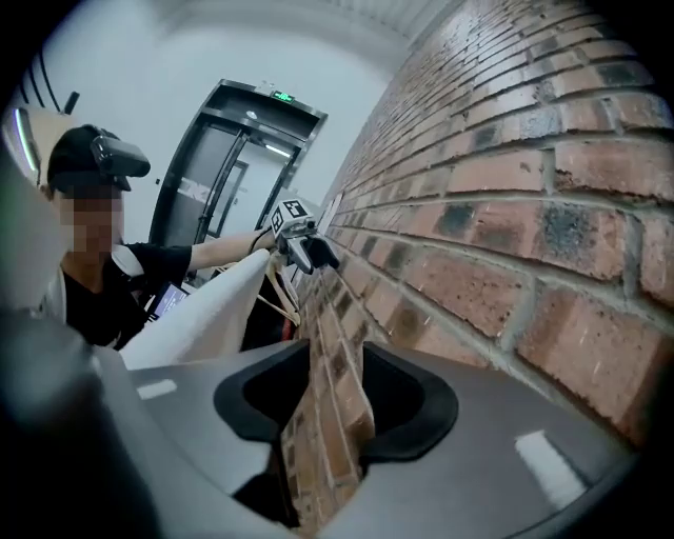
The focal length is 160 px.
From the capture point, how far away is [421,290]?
147 millimetres

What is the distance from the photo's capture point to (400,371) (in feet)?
0.205

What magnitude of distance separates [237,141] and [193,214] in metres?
1.302

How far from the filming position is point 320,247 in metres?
0.387

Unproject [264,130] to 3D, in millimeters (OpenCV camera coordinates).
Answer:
(-1037, -1935, 1720)

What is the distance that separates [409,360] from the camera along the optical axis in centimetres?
6.9

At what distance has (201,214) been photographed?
6.312 feet

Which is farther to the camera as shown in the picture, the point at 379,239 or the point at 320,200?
the point at 320,200

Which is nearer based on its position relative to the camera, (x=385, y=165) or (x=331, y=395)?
(x=331, y=395)

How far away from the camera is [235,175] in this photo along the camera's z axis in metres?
3.380

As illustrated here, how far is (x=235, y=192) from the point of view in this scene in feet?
11.452

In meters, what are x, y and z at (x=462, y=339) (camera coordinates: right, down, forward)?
(0.089, 0.052, 0.090)

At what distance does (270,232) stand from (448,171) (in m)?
0.433

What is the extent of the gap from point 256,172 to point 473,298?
4.686 meters

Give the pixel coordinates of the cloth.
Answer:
[205, 311]

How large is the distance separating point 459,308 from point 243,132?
2997mm

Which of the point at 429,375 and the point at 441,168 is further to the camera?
the point at 441,168

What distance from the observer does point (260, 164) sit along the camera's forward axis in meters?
3.423
